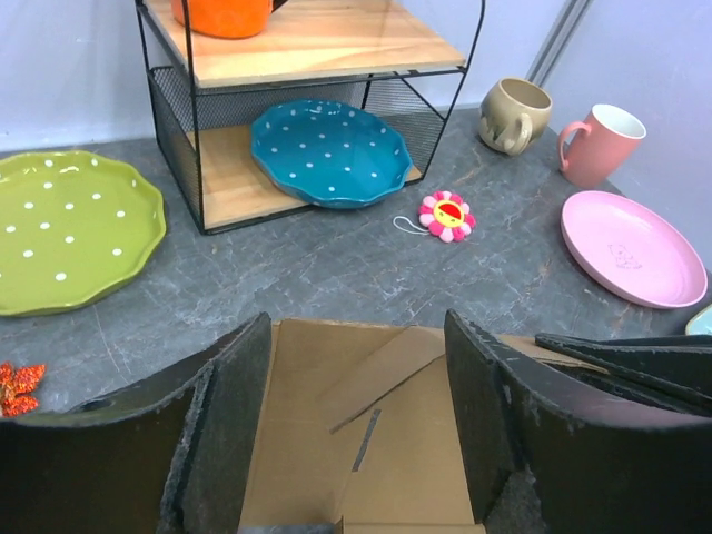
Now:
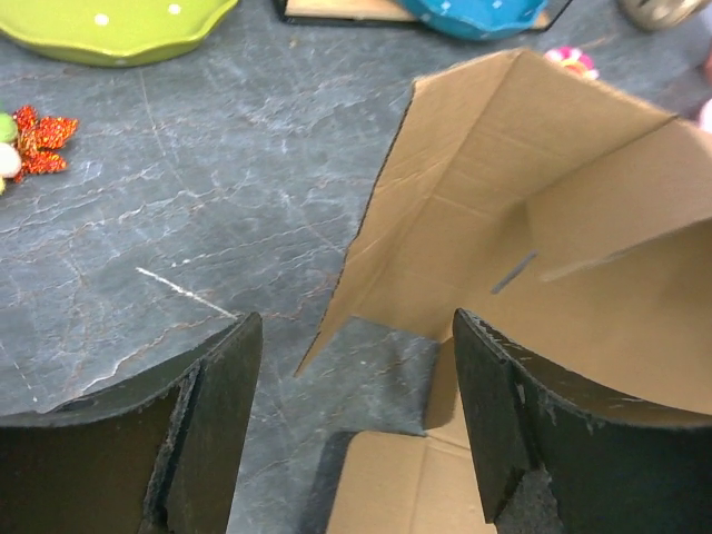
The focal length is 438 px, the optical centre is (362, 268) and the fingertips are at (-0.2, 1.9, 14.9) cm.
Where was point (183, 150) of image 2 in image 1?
[133, 363]
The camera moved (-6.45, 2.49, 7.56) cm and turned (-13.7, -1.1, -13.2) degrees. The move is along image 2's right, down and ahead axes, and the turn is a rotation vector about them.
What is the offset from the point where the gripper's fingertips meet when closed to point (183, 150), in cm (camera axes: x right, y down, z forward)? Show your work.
Same point in image 1: (133, 363)
Lens distortion: small
Without the rotation = (133, 363) rotated by (13.7, 1.1, 13.2) degrees = (142, 205)
Shift in y = 205 − 150 = 55 px
Pixels from centre = 205 − 268 = -63 px
Depth = (focal length × move down − pixels from centre × move ahead) ÷ shift = (438 × 2.49 − (-63) × 7.56) ÷ 55 = (1090.62 − (-476.28)) ÷ 55 = 1566.9 ÷ 55 = 28.5 cm
Right of the camera ≈ -11.8 cm
Down from the camera ≈ -7.7 cm
Offset = (right, down, depth) − fingertips = (-11.8, -7.7, 28.5) − (-0.2, 1.9, 14.9) = (-11.6, -9.6, 13.6) cm
Between the fingers? no
